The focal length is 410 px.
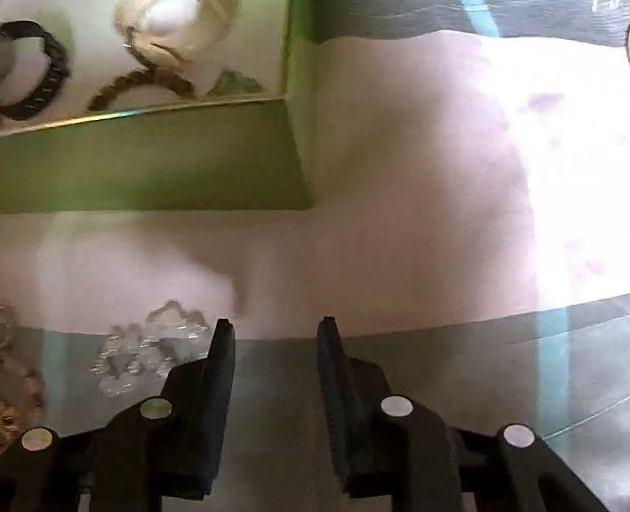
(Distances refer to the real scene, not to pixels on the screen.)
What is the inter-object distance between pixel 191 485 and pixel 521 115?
18.2 centimetres

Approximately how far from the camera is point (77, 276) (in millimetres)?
155

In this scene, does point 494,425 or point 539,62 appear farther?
point 539,62

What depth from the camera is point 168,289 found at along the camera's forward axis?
15.2cm

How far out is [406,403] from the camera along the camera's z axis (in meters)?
0.082

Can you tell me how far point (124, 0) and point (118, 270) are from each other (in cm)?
14.6

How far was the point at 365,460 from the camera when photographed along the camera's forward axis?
2.84 inches

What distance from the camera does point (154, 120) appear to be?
3.58 inches

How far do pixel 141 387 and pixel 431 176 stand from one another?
14.1 centimetres

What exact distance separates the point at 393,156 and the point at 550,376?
0.108 metres

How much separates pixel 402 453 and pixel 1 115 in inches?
10.20

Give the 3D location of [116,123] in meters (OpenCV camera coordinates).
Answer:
(-0.050, -0.033, 0.091)

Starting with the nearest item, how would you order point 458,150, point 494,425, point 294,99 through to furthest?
point 294,99 → point 494,425 → point 458,150

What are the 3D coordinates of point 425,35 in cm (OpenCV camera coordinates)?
(5.6, -10.5, 17.1)

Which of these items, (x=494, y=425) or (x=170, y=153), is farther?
(x=494, y=425)

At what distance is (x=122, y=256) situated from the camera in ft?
0.511

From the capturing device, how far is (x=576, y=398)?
0.132 metres

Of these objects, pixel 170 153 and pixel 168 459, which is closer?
pixel 168 459

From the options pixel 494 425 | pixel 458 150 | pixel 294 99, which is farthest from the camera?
pixel 458 150

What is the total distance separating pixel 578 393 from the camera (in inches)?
5.19

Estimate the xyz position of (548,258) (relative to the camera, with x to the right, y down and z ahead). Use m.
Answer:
(0.094, 0.002, 0.145)

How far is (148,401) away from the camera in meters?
0.080

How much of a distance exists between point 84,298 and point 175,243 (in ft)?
0.158
